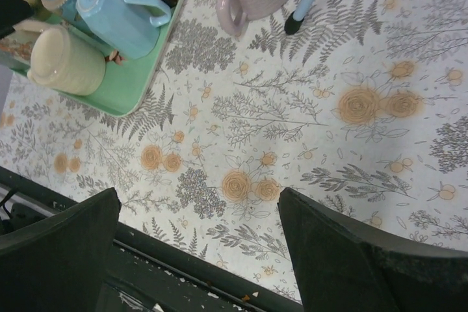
In camera coordinates, the green tray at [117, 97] has a depth of 48.8cm.
Measured sideways from the fingers, the position of the light blue mug at [121, 22] is 11.2cm to the left.
In camera coordinates, the light blue mug at [121, 22] has a depth of 40.0cm.
The side of the gripper that the green tray is on is the left.
